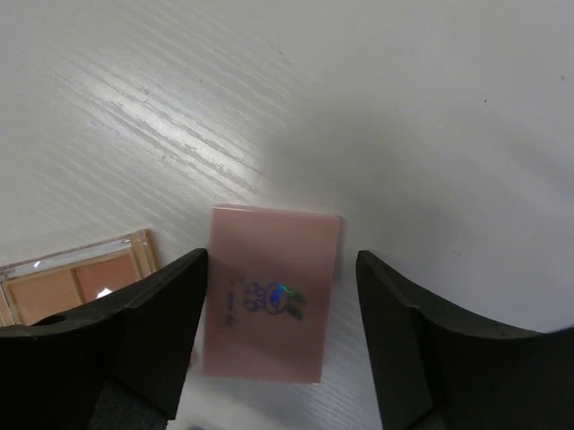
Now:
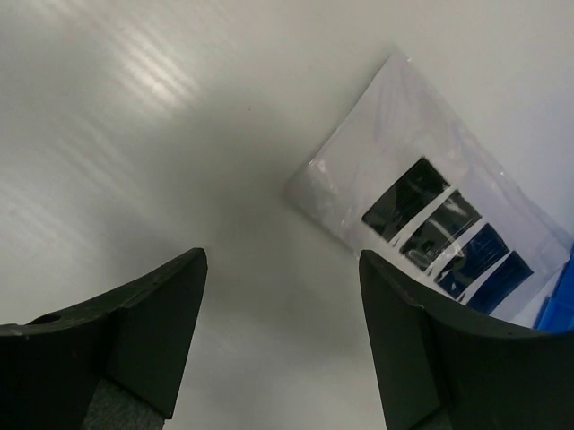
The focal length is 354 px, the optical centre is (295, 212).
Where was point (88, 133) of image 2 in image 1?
out of view
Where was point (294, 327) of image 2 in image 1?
out of view
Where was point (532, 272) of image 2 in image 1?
out of view
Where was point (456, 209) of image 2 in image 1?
out of view
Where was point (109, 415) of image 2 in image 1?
on the gripper
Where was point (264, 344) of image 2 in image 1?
out of view
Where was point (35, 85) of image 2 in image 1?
out of view
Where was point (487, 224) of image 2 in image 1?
out of view
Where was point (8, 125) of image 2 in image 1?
out of view
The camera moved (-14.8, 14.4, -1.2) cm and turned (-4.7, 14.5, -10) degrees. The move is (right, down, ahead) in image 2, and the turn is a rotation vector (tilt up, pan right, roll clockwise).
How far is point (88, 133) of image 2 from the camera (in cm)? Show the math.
Same point in image 1: out of view, so can't triangulate
Estimated depth ≈ 13.4 cm
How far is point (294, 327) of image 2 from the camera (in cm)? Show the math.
Same point in image 1: out of view, so can't triangulate
Estimated depth ≈ 17.7 cm
